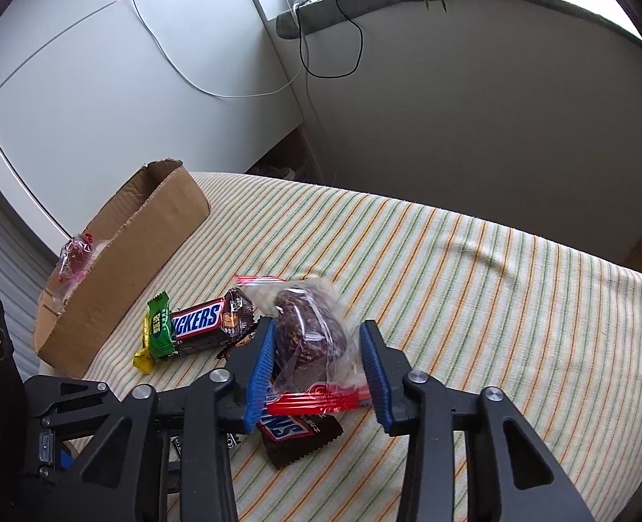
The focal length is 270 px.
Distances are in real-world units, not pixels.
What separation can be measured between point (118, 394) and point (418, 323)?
9.25 inches

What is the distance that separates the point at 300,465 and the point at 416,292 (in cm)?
11.3

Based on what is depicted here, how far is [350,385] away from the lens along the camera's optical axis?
10.7 cm

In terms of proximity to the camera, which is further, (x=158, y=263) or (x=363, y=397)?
(x=158, y=263)

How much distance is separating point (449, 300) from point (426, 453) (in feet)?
0.33

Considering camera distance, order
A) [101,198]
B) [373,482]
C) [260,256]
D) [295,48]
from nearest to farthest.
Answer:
[373,482] < [260,256] < [101,198] < [295,48]

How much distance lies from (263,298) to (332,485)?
0.328 ft

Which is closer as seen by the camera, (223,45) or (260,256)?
(260,256)

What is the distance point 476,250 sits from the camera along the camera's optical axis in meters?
0.14

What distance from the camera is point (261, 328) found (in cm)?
10.4

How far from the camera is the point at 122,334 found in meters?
0.20

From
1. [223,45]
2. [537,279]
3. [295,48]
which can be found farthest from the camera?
[295,48]

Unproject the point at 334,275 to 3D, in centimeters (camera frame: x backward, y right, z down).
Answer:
(-16.7, 0.8, 0.9)

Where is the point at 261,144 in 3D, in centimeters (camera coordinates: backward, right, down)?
(-59.6, -14.4, -28.8)

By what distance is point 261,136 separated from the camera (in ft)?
1.92

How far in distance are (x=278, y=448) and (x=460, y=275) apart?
136 mm

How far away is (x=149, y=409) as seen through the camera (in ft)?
0.18

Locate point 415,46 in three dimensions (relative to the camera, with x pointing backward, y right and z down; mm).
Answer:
(-343, 178, -395)

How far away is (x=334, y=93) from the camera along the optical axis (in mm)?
533

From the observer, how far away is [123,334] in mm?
195

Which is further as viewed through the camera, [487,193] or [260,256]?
[487,193]

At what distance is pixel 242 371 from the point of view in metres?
0.08

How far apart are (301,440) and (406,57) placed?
57.0 centimetres
